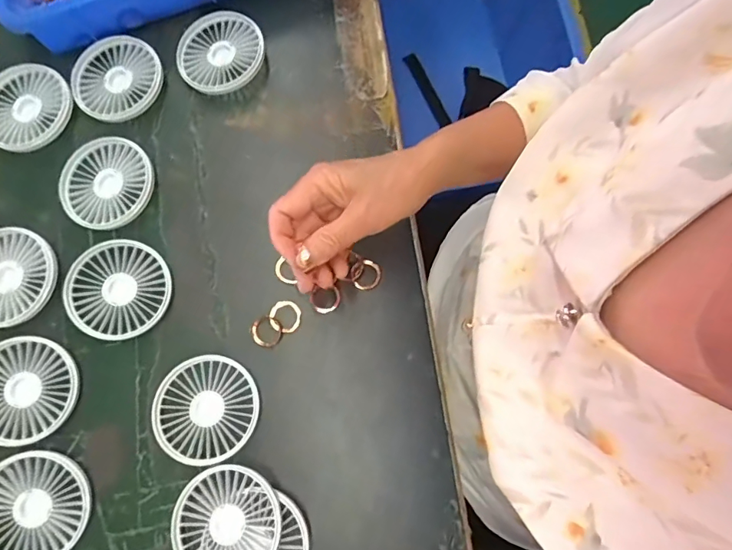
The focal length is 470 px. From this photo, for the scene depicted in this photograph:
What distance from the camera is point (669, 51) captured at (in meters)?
0.240

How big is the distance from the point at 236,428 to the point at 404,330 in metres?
0.169

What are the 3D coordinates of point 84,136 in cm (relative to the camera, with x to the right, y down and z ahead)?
(-27.1, -13.3, 45.1)

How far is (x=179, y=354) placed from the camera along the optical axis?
417mm

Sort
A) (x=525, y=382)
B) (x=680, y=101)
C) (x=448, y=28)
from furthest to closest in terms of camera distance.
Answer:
1. (x=448, y=28)
2. (x=525, y=382)
3. (x=680, y=101)

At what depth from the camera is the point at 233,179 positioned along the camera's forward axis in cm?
45.6

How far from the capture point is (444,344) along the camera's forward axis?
1.536 feet

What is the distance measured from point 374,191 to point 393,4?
78.4cm

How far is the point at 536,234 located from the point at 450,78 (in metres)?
0.846

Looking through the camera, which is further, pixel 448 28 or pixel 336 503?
pixel 448 28

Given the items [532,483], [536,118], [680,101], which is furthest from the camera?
[536,118]

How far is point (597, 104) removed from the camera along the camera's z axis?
275 mm

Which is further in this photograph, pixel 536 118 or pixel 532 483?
pixel 536 118

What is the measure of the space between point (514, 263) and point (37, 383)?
405mm

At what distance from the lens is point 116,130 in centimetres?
45.5

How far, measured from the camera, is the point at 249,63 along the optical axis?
461 millimetres

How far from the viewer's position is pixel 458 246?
53.7 cm

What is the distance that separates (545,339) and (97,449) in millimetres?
376

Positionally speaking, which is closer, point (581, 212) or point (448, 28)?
point (581, 212)

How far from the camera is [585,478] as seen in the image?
10.16 inches

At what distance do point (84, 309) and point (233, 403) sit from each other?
0.514 ft

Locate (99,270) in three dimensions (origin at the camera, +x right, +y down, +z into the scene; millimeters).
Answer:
(-241, -5, 422)

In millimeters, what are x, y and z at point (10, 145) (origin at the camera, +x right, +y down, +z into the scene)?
(-335, -122, 441)
